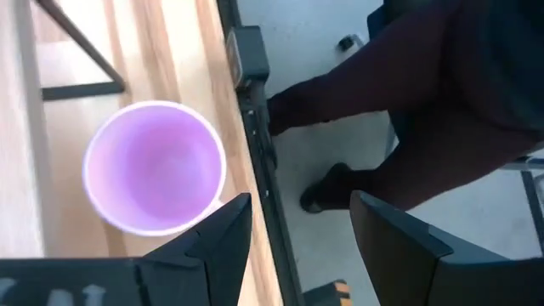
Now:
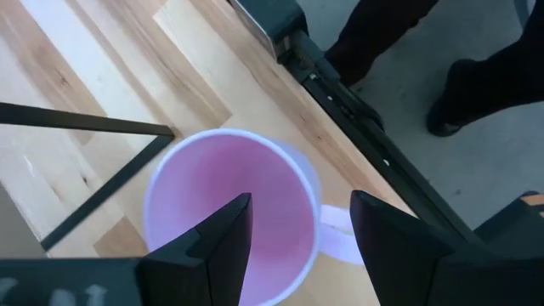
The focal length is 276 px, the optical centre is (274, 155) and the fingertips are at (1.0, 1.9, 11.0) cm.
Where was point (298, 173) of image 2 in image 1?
[222, 174]
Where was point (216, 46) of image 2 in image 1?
[196, 51]
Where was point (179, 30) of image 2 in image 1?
[176, 22]
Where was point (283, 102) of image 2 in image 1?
[222, 115]
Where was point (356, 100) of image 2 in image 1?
[270, 143]
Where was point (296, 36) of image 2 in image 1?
[257, 83]
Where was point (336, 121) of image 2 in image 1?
[249, 148]
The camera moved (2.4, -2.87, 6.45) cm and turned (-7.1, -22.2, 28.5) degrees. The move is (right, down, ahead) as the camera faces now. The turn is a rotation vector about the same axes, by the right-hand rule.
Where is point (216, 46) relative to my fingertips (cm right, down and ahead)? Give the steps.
In image 1: (196, 51)
Lens distortion: small
With the camera's turn undone = (196, 51) rotated by (7.1, 22.2, -28.5) degrees = (252, 43)
Shift in x = 252 - 216 = 36 px
Pixels from centre = 252 - 274 = -22 px
Depth = (focal length · move right - pixels from centre · move ahead) / shift = (276 · 2.4 - (-22) · 6.45) / 36 = (662.4 - (-141.9)) / 36 = 804.3 / 36 = 22.3 cm
Right of the camera = (x - centre x) · depth / focal length = (216 - 274) · 22.3 / 276 = -4.7 cm
Down from the camera = (y - centre y) · depth / focal length = (46 - 155) · 22.3 / 276 = -8.8 cm
From the fingertips = (right, down, depth) - fingertips = (-4.7, -8.8, 22.3) - (1.0, 1.9, 11.0) = (-5.7, -10.7, 11.3) cm
If I closed now, would that point be between the fingertips? no
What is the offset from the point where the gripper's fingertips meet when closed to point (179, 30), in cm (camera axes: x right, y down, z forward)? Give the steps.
In image 1: (176, 22)
Lens distortion: small
With the camera's turn undone = (176, 22) rotated by (7.1, 22.2, -28.5) degrees = (224, 30)
Shift in x = 224 - 179 = 45 px
Pixels from centre = 224 - 274 = -50 px
Depth = (focal length · move right - pixels from centre · move ahead) / shift = (276 · 2.4 - (-50) · 6.45) / 45 = (662.4 - (-322.5)) / 45 = 984.9 / 45 = 21.9 cm
Right of the camera ≈ -7.6 cm
Down from the camera ≈ -10.1 cm
From the fingertips = (right, down, depth) - fingertips = (-7.6, -10.1, 21.9) - (1.0, 1.9, 11.0) = (-8.6, -12.0, 10.9) cm
If I closed now, would that point be between the fingertips? no
